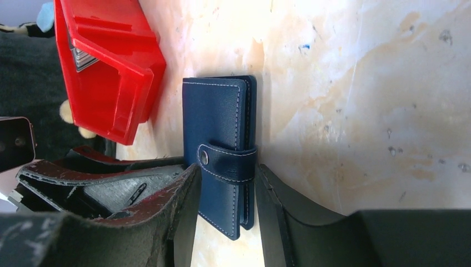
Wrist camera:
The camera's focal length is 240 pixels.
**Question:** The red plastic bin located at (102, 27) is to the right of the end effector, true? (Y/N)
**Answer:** N

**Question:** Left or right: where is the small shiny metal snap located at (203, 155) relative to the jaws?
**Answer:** left

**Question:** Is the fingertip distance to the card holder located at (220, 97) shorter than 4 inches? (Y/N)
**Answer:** Y

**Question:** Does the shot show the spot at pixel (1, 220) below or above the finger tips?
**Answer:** below

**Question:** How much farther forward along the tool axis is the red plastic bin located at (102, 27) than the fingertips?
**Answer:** approximately 5.3 inches

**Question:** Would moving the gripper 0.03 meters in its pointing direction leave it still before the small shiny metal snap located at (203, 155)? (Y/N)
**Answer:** N

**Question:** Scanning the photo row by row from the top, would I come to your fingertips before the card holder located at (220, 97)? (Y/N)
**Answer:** N

